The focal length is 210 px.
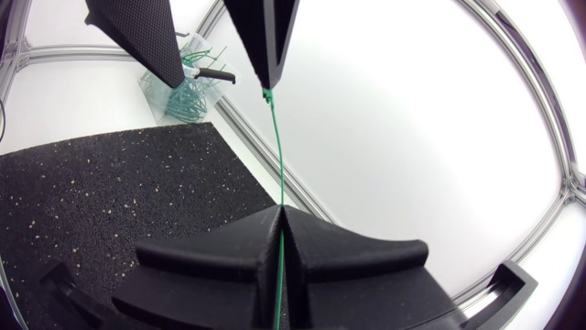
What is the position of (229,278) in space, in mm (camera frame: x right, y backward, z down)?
(-11, -37, 26)

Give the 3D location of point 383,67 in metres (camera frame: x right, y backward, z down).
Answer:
(0.246, -0.444, -0.218)

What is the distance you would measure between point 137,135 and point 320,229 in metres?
0.432

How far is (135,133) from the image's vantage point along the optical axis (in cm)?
35.2

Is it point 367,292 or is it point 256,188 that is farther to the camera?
point 256,188

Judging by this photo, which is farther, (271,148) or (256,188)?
(271,148)

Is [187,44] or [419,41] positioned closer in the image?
[419,41]

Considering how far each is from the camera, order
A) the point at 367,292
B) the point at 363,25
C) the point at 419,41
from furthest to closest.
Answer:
the point at 363,25
the point at 419,41
the point at 367,292

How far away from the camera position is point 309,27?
51.2 centimetres

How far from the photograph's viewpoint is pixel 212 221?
0.350 m

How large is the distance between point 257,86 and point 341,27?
0.311m

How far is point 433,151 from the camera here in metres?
0.419

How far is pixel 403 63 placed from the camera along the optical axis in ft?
1.369

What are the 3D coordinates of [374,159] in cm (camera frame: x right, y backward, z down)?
(23.1, -49.8, 1.3)

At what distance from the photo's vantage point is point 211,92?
0.464 metres

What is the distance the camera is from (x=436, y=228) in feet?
1.422

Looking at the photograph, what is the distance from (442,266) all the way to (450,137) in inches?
15.34

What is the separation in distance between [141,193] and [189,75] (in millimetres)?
231

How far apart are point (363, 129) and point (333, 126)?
81mm

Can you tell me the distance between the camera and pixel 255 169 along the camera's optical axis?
568 millimetres

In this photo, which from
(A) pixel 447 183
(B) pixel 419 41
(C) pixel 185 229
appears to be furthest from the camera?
(A) pixel 447 183

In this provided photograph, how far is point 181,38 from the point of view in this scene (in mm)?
509

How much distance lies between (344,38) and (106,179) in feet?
2.013
